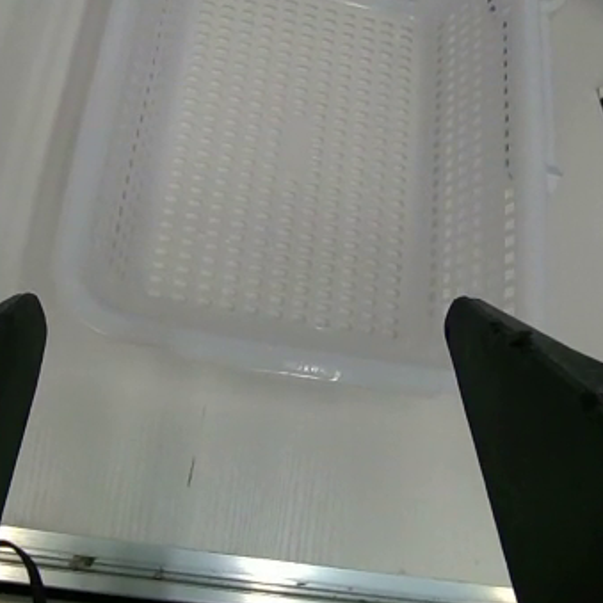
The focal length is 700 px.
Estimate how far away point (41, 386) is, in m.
0.415
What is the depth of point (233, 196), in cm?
47.5
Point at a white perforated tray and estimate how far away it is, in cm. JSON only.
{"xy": [306, 168], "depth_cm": 49.3}
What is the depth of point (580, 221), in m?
0.527
